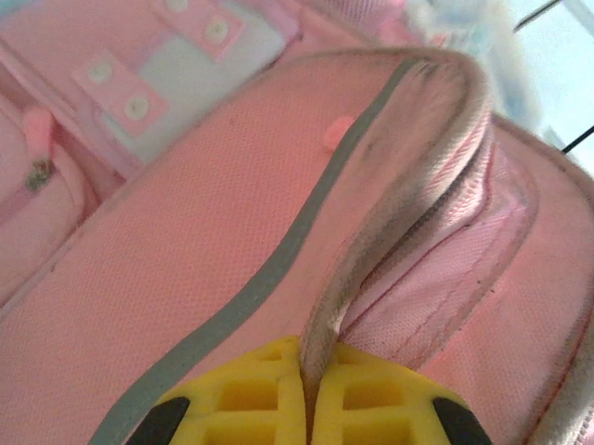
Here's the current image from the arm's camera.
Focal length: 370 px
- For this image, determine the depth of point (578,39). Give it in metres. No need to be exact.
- Depth: 0.30 metres.
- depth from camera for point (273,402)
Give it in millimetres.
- Maybe 72 millimetres.
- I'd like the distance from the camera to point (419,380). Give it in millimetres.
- Approximately 69 millimetres.
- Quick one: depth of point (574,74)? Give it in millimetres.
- Roughly 291 millimetres from the viewpoint.
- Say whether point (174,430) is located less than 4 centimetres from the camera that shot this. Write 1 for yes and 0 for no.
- 0
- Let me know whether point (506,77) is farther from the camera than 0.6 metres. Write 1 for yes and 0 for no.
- 0
